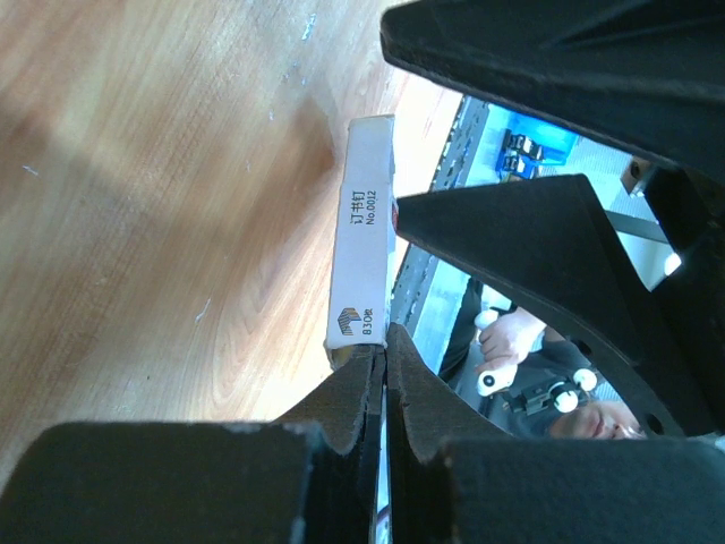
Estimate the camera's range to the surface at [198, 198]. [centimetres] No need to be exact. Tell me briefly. 11 cm, roughly.
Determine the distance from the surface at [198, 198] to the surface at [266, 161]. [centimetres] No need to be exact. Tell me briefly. Straight line: 3 cm.
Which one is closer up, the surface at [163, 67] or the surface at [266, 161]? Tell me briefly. It looks like the surface at [163, 67] is nearer.
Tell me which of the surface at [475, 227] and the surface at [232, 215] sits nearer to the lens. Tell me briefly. Should be the surface at [232, 215].
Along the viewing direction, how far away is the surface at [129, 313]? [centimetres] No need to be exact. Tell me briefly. It's roughly 10 cm from the lens.
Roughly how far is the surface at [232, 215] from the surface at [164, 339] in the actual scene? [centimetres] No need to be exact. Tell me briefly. 3 cm
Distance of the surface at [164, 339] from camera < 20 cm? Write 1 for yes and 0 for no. 1
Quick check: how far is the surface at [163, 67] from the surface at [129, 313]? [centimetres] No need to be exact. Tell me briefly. Estimated: 5 cm.
